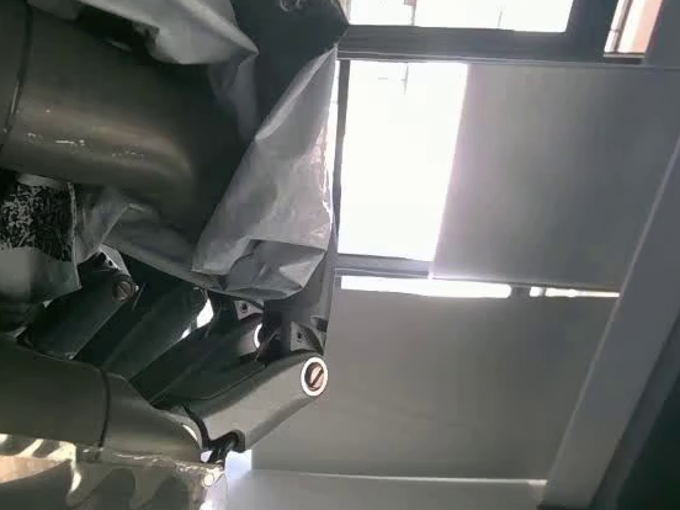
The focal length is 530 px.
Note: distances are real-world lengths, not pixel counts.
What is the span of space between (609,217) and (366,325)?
1.26 meters

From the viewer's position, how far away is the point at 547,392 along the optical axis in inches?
111.27

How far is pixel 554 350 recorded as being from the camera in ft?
9.08

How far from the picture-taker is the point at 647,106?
2474 millimetres

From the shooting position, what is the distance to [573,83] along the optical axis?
98.44 inches

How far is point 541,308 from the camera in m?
2.72

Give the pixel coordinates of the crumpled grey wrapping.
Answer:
(274, 189)

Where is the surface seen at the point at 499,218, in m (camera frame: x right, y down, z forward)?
(0.769, -0.176, 2.710)

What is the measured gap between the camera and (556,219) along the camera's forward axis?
2.69 meters

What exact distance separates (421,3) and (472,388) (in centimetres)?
194.0

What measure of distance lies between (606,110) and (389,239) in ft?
3.67

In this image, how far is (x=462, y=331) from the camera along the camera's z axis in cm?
278.4

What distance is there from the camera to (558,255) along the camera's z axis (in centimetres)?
272.5

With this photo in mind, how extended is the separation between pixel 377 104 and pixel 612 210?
3.970ft

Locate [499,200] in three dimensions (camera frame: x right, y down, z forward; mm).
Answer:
(762, -264, 2688)
